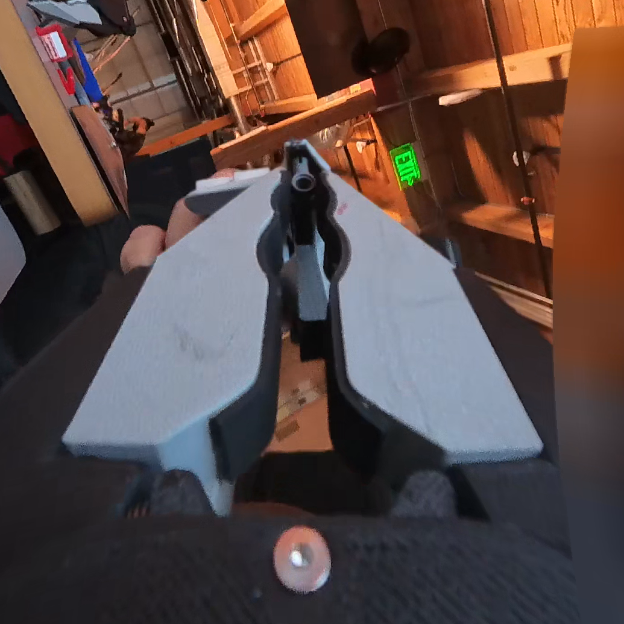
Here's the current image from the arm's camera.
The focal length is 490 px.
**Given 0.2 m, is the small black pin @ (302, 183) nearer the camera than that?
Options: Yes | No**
Yes

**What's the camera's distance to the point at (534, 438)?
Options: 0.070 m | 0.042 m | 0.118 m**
0.070 m

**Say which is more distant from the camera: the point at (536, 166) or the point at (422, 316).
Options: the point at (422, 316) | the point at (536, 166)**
the point at (536, 166)

